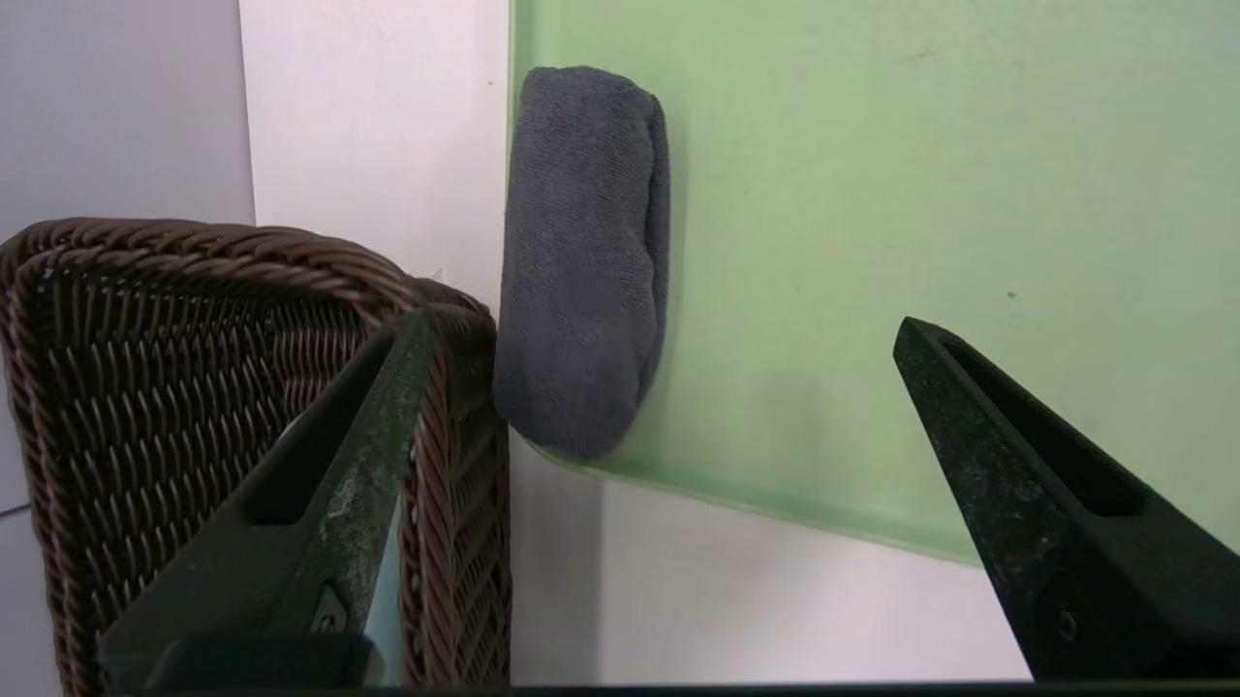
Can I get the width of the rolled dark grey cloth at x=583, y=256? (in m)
0.058 metres
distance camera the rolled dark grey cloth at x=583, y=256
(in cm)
19.9 centimetres
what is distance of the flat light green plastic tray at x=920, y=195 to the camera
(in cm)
19.8 centimetres
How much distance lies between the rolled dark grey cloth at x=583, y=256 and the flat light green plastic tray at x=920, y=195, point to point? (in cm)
10.9 centimetres
